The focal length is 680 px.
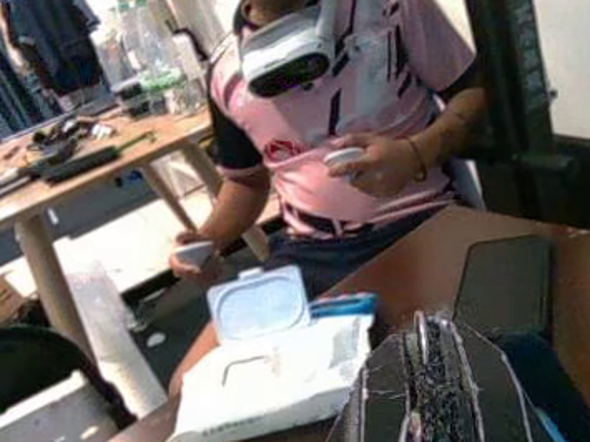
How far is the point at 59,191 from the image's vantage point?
1.33 metres

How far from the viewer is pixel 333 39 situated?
39.77 inches

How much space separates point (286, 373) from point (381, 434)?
1.451 feet

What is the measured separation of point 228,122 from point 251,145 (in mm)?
54

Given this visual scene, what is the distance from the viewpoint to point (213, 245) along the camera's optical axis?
1.19 metres

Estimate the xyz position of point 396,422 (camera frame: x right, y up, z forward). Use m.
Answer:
(0.012, -0.024, 0.079)

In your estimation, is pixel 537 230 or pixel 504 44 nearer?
pixel 537 230

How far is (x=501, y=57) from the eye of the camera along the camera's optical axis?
0.99m

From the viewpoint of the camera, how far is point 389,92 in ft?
3.38

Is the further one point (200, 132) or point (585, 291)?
point (200, 132)

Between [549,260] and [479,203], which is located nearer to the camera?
[549,260]

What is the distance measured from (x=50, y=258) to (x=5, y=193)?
0.524 feet

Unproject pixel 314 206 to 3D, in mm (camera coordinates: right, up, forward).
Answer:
(34, 21, 1075)

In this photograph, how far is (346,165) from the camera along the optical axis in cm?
94.7

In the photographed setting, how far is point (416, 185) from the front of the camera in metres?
1.04

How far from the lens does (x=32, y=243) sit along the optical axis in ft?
4.57

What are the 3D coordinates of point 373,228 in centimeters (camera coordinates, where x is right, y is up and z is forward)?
(12.4, -1.3, 104.6)

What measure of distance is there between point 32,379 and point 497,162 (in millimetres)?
754

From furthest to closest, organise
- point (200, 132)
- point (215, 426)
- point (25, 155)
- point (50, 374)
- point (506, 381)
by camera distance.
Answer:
point (25, 155), point (200, 132), point (50, 374), point (215, 426), point (506, 381)

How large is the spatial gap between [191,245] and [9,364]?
316mm

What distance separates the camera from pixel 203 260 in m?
1.07

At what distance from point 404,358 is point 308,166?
98.6cm

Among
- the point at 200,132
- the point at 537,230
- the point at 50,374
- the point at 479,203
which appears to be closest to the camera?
the point at 537,230
